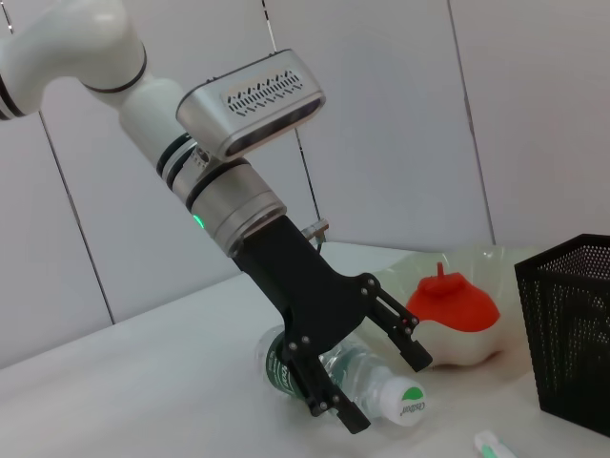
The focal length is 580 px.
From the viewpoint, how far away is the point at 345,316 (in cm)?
37.9

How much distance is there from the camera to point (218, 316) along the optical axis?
81.5 cm

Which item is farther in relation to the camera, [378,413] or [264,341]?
[264,341]

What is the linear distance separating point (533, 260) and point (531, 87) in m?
0.308

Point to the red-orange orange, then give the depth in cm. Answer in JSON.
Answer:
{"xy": [453, 301], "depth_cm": 50.4}

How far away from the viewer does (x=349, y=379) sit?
0.448 metres

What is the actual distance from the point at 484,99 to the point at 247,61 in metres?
0.452

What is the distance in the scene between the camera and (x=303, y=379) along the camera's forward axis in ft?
1.197

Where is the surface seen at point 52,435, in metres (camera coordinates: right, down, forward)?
(-0.254, 0.202, 0.573)

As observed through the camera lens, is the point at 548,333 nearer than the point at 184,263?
Yes

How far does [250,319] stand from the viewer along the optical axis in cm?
76.6

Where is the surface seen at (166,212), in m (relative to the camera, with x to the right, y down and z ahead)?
(-0.240, -0.030, 0.956)

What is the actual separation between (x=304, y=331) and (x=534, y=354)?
0.526 feet

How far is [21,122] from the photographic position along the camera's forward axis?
33.29 inches

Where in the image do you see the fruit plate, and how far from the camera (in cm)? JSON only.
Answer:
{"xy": [477, 346], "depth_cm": 46.6}

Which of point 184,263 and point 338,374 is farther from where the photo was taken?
point 184,263

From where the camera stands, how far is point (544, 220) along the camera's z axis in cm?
67.9

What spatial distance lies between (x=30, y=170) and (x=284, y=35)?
0.450 m

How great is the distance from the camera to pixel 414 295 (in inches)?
21.08
